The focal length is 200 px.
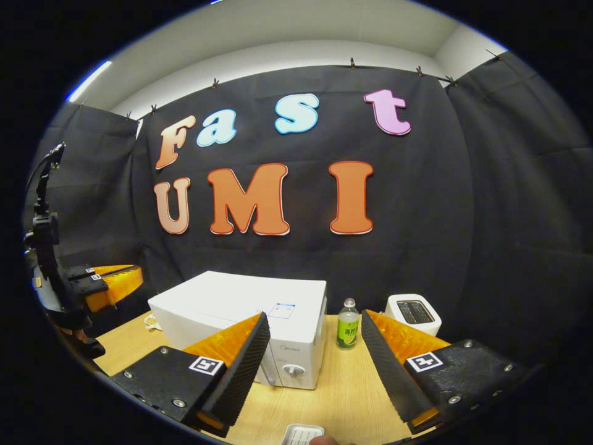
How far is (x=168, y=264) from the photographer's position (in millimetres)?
828

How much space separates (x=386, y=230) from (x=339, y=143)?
403mm

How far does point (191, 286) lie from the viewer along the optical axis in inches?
18.01

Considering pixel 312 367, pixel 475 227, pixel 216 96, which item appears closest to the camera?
pixel 312 367

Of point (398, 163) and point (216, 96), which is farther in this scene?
point (216, 96)

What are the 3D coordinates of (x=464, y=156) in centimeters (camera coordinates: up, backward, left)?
(32.3, -55.1, -68.9)

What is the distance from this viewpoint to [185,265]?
0.816 m

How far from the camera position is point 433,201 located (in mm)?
604

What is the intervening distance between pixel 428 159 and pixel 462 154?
0.193m

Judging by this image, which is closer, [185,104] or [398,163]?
[398,163]

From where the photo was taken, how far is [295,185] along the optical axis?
705 mm

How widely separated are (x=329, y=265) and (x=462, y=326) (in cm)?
69.4

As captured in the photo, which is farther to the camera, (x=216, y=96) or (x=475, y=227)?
(x=216, y=96)

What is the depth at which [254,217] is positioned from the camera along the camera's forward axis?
750mm

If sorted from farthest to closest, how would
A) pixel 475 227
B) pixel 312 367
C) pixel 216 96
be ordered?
1. pixel 216 96
2. pixel 475 227
3. pixel 312 367

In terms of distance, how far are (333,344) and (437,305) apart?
0.497 metres

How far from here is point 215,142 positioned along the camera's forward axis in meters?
0.743

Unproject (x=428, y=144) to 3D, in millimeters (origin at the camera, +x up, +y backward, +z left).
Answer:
(359, -592, -516)

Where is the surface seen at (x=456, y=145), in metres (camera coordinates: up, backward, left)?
(0.378, -0.558, -0.661)

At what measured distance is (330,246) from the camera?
2.278 feet

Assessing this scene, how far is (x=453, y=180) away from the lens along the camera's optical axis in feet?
1.892

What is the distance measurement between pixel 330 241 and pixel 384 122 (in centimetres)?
57.3

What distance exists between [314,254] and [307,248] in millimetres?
36
